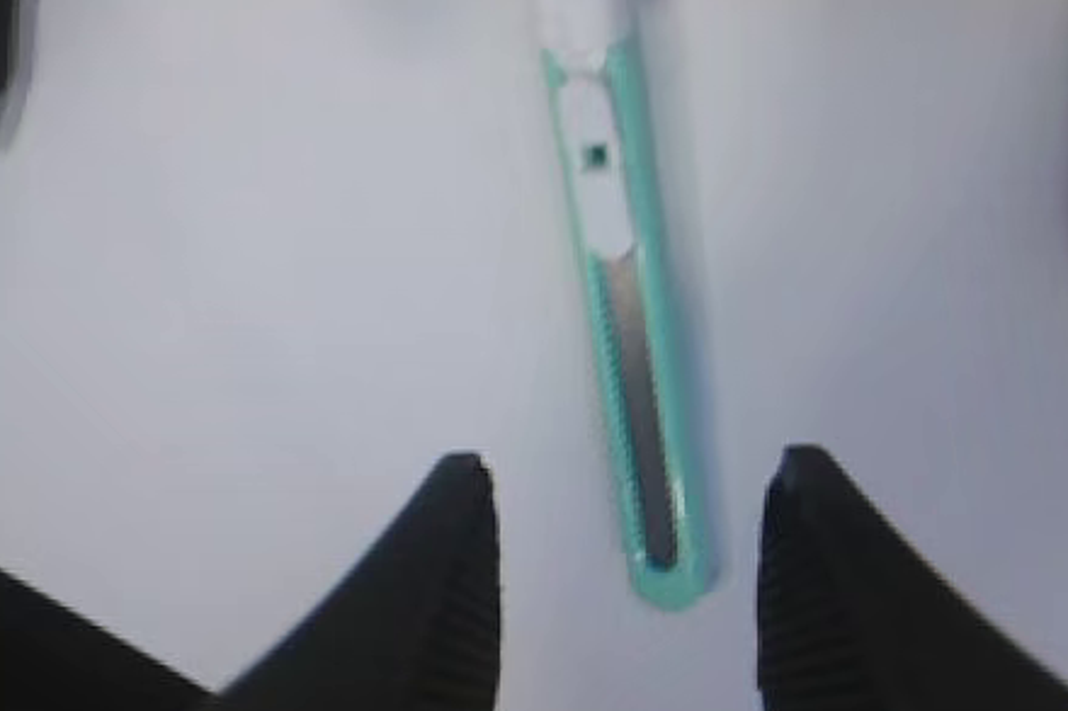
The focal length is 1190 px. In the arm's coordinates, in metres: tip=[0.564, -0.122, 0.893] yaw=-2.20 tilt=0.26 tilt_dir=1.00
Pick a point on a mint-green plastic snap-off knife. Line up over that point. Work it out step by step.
Mint-green plastic snap-off knife: pixel (595, 81)
Going straight down, the gripper lands at: (752, 149)
Error right in the picture ≈ -0.026 m
Error up in the picture ≈ 0.013 m
Picture right, in the arm's axes = (cos(yaw), sin(yaw)) = (cos(-2.20), sin(-2.20)) = (-0.589, -0.808)
Picture up, in the arm's axes = (-sin(yaw), cos(yaw)) = (0.808, -0.589)
Move = error right × picture right + error up × picture up = -0.026 × (-0.589, -0.808) + 0.013 × (0.808, -0.589) = (0.026, 0.013) m
New position = tip + move = (0.564, -0.122) + (0.026, 0.013) = (0.590, -0.109) m
Length of the move = √(0.026² + 0.013²) = 0.029 m
Lined up to begin with (within 0.02 m)? 0.029 ≥ 0.02, so no
